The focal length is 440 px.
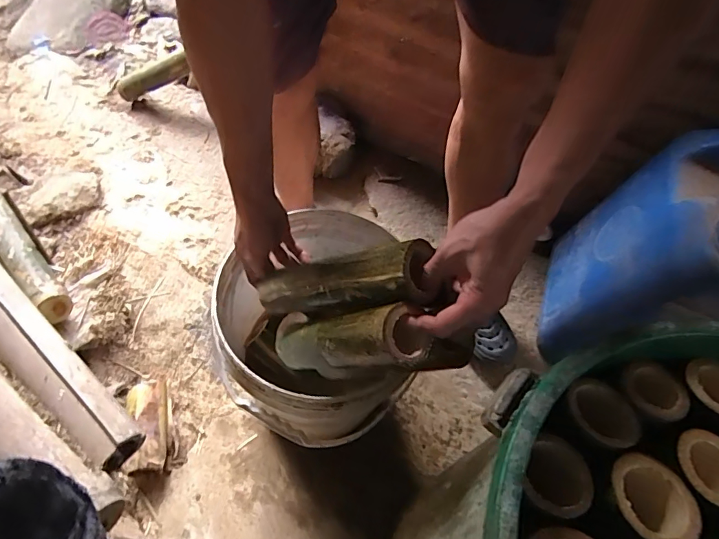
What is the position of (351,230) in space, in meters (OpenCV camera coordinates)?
(-0.015, -0.061, 0.696)

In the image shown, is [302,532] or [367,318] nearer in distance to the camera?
[367,318]

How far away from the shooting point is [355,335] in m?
0.433

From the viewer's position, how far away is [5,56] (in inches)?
58.14

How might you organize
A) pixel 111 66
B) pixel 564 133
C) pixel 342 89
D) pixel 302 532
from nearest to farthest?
pixel 564 133 < pixel 302 532 < pixel 342 89 < pixel 111 66

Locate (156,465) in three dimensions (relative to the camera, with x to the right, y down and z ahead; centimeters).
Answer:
(-34.5, 33.3, 72.0)

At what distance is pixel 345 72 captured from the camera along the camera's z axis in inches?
40.73

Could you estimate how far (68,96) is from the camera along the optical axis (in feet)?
4.340

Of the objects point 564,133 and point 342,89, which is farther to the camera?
point 342,89

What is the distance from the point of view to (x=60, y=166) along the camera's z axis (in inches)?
44.03

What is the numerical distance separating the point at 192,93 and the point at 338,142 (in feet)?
2.019

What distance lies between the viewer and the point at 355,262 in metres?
0.458

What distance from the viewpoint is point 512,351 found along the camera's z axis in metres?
0.918

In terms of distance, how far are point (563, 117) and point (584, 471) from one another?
0.291m

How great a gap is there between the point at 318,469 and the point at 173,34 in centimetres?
154.1

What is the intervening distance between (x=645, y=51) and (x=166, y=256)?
0.933 meters

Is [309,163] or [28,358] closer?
[28,358]

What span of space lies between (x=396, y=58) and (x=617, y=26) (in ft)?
2.109

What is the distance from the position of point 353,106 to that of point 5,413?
965 mm

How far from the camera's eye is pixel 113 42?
152.0 centimetres

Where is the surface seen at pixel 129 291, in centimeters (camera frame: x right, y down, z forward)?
(-50.0, 4.7, 91.1)

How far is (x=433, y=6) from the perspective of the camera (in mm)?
806

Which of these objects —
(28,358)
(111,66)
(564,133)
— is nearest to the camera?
(564,133)
